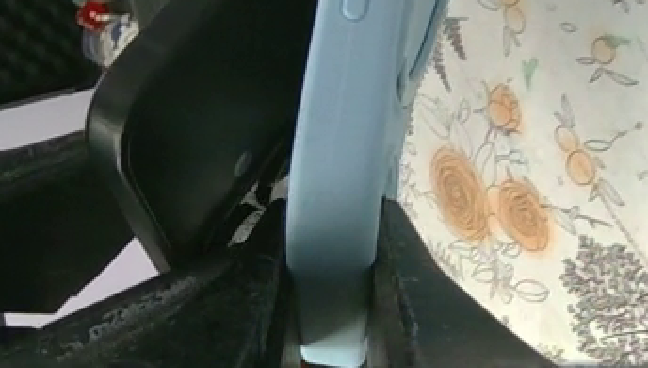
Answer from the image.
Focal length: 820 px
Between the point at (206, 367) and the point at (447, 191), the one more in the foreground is the point at (206, 367).
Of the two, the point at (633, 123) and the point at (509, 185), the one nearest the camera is the point at (633, 123).
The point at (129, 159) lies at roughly 0.119 meters from the camera.
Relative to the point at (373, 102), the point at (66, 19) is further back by 0.612 meters.
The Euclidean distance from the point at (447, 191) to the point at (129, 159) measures 0.231 meters.
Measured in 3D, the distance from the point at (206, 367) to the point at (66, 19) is 0.700 meters.
